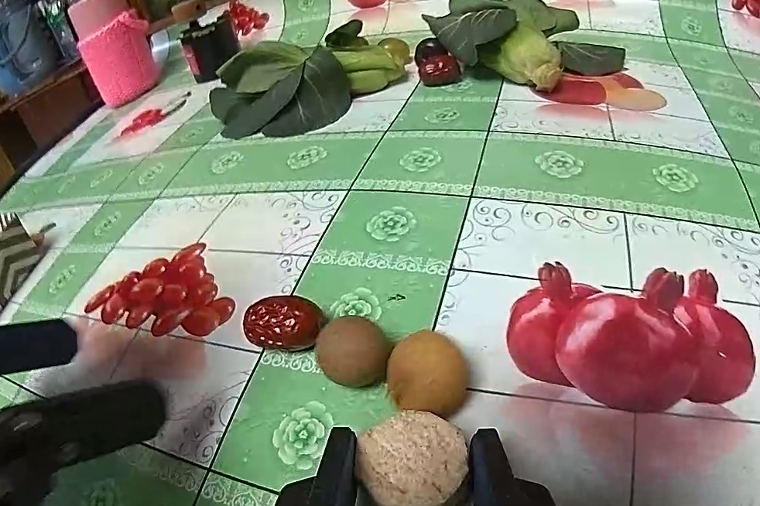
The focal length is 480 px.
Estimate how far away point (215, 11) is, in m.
0.463
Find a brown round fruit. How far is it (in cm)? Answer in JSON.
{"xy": [353, 350], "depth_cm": 14.1}
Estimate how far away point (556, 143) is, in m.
0.225
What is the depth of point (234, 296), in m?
0.189
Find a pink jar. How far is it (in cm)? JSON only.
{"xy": [115, 49], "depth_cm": 39.6}
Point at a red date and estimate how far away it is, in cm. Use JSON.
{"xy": [283, 321], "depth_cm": 15.7}
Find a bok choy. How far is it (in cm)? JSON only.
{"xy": [525, 56], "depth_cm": 25.3}
